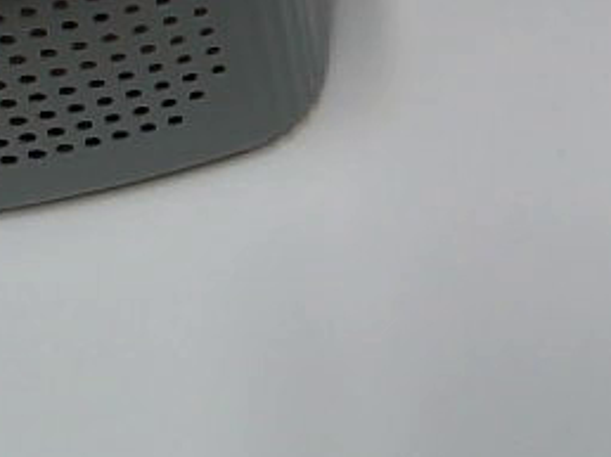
Prompt: camera to the grey basket at (15, 67) distance pls
No need to be exact.
Response: 38 centimeters.

Prompt: How far away from the viewer does the spot at pixel (107, 406) sit? No need to be exact.
Response: 41 centimeters.

Prompt: What distance is the spot at pixel (605, 410) from the camera at? No need to be exact.
Response: 38 centimeters.

Prompt: Depth estimate for the spot at pixel (60, 413), please. No need to be exact.
Response: 41 centimeters.

Prompt: what depth is the spot at pixel (39, 95) at
No need to be exact.
Response: 40 centimeters.

Prompt: is the spot at pixel (171, 136) further away than 20 centimeters from cam
(yes/no)
Response: Yes.

